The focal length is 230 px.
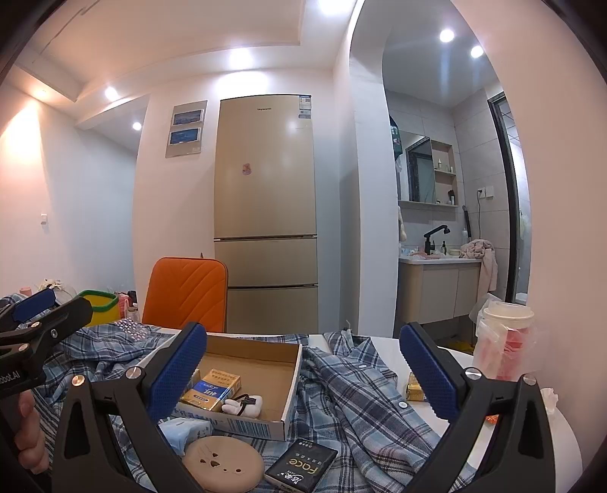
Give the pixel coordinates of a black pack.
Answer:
(304, 470)

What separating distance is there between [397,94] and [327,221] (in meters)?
1.406

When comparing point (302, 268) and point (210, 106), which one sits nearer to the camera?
point (302, 268)

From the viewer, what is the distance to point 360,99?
118.0 centimetres

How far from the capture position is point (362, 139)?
1.204m

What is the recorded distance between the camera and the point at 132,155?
2.615 m

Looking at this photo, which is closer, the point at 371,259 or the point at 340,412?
the point at 340,412

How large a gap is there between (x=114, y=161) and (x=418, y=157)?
3703 mm

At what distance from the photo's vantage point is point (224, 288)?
577mm

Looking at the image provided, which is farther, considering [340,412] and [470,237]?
[470,237]

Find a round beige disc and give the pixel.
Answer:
(224, 463)

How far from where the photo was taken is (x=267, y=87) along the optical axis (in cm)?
153.9

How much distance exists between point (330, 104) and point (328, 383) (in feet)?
6.354

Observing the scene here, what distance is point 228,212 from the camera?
1.104 meters

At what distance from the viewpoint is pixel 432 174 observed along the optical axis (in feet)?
5.409

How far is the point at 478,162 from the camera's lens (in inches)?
58.22

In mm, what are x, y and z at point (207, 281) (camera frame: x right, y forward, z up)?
(-257, 588, -70)

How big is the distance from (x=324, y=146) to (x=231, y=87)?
38.03 inches

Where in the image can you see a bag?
(505, 341)

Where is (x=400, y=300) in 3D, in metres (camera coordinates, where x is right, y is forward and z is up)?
(0.638, 1.419, -0.296)
